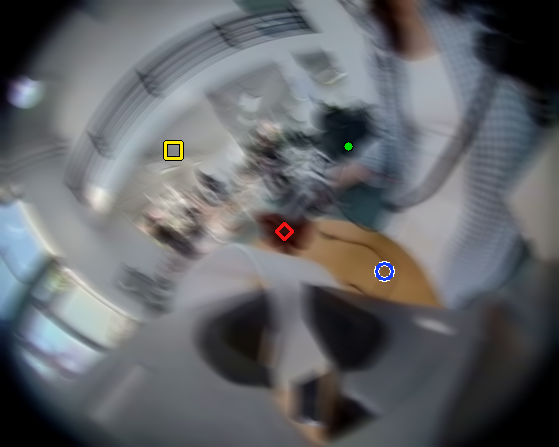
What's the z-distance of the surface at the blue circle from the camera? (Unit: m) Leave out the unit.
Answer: 0.34
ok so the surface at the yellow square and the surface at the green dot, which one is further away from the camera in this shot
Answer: surface at the yellow square
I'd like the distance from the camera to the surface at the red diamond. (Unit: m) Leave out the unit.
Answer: 0.30
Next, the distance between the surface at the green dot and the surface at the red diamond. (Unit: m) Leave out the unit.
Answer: 1.51
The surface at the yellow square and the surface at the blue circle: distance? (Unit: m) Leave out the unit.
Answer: 5.03
